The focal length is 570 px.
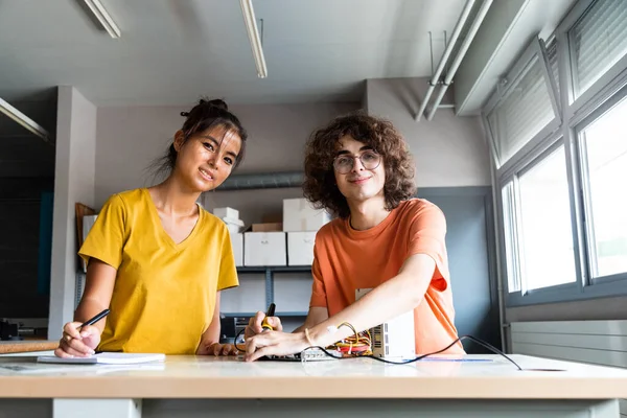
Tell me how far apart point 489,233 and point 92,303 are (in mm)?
4351

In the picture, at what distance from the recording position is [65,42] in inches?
175

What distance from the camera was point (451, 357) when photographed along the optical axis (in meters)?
1.13

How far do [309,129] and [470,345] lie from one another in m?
2.59

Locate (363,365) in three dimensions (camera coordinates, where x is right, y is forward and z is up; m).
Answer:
(0.09, 1.00, -0.27)

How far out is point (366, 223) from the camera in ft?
5.34

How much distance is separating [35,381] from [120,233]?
667mm

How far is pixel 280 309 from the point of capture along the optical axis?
209 inches

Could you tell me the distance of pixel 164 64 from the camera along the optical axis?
4.91 m

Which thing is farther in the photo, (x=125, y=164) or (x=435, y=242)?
(x=125, y=164)

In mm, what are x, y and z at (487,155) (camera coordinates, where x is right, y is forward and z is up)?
(1592, 5254, 493)

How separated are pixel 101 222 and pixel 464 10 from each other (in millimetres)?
2638

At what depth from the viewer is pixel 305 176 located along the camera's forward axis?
191 cm

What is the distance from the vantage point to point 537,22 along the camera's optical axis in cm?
361

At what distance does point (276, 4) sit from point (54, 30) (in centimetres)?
170

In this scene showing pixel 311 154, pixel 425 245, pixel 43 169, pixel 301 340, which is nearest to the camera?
pixel 301 340

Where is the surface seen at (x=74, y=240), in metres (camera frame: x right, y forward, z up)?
(-2.17, 5.22, -0.29)

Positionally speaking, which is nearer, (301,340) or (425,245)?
(301,340)

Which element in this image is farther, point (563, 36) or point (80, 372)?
point (563, 36)

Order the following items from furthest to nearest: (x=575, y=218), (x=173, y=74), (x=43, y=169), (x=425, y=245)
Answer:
(x=43, y=169) > (x=173, y=74) > (x=575, y=218) > (x=425, y=245)

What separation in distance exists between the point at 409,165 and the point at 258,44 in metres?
2.38

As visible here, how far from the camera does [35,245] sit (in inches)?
317

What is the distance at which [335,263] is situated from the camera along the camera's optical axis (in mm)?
1607
